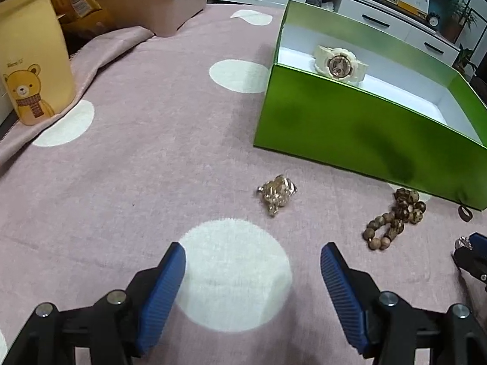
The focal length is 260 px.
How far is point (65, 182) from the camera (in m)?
0.15
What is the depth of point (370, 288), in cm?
8.2
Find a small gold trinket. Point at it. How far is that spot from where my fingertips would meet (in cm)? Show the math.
Where the fingertips would meet: at (251, 247), depth ≈ 13.1 cm
Small gold trinket: at (276, 193), depth ≈ 16.8 cm
Forward = object depth − fingertip depth = 16.8 − 13.1 = 3.7 cm
Right of the fingertips ≈ 1.6 cm
Down from the fingertips ≈ -2.5 cm
Straight-line distance = √(forward² + right² + down²) = √(3.7² + 1.6² + (-2.5)²) = 4.7 cm
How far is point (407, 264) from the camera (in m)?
0.17
